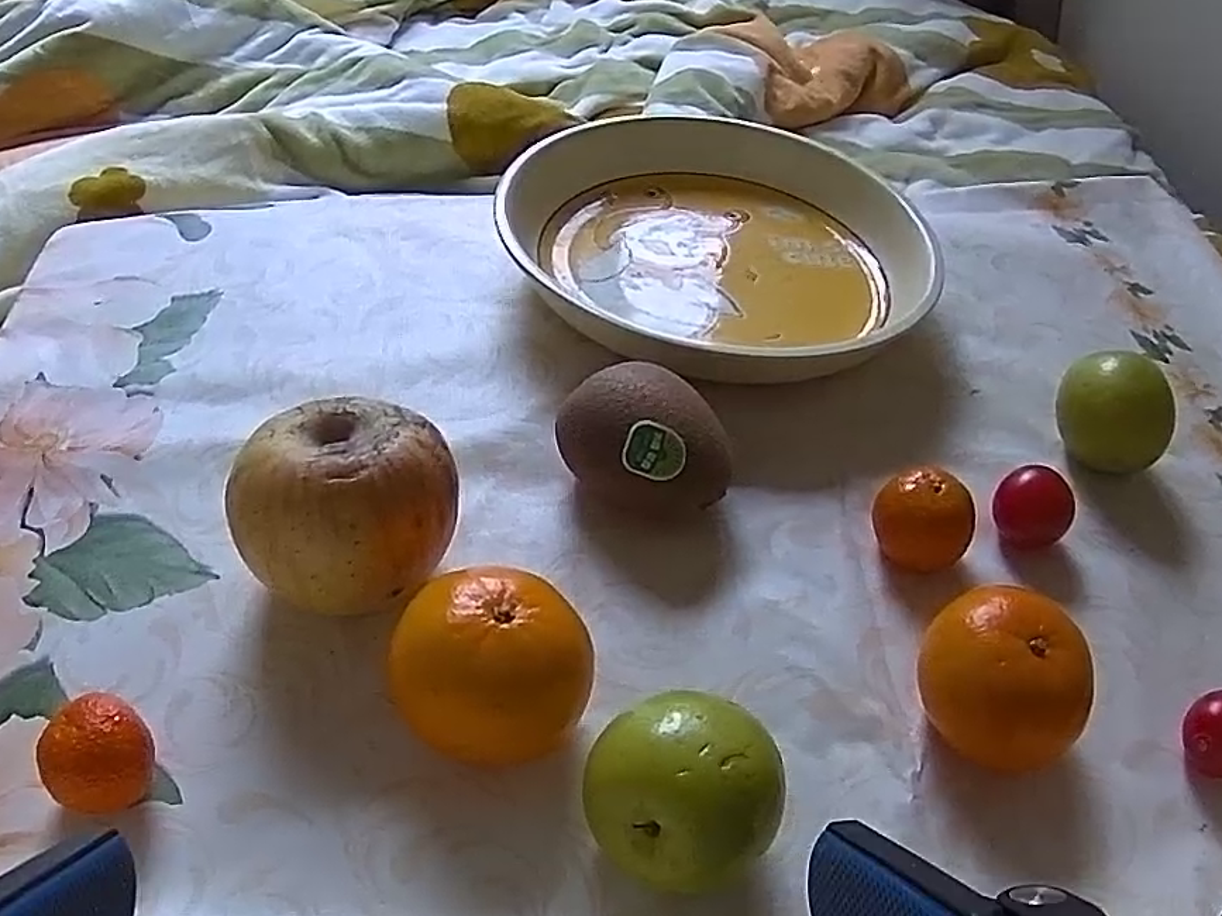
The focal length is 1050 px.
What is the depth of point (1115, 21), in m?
1.075
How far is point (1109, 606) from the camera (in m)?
0.336
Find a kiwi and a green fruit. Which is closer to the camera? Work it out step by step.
Kiwi: pixel (639, 434), depth ≈ 33.9 cm
Green fruit: pixel (685, 778), depth ≈ 25.0 cm
Compare the depths: 25.0 < 33.9
Answer: green fruit
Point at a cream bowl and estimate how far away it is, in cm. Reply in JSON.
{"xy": [592, 154], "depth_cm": 48.1}
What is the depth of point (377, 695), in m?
0.322
